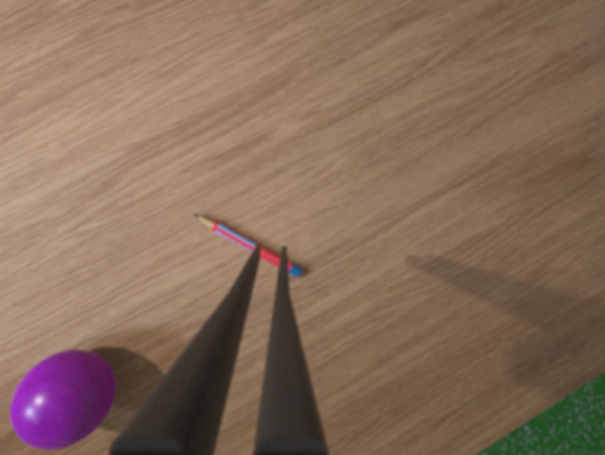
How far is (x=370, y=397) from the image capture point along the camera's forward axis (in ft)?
0.938

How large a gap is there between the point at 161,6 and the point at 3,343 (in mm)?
265

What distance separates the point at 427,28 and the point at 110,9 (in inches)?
9.35

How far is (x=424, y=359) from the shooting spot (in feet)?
0.952

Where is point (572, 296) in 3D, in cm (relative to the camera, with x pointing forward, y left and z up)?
(30.5, -22.6, -5.6)

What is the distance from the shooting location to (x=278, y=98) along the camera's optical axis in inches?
10.09

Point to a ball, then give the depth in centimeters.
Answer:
(63,400), 20.2 centimeters

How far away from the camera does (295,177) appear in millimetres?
263

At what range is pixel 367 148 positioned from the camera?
26.9 cm

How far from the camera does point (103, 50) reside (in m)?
0.236

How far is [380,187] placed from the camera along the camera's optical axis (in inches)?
10.76

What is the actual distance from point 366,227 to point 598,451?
1288 millimetres

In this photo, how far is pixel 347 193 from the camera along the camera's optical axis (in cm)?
27.0

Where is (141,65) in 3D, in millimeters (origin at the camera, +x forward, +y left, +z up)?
(240, 117, 118)

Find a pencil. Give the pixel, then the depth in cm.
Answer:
(247, 243), 25.4 cm
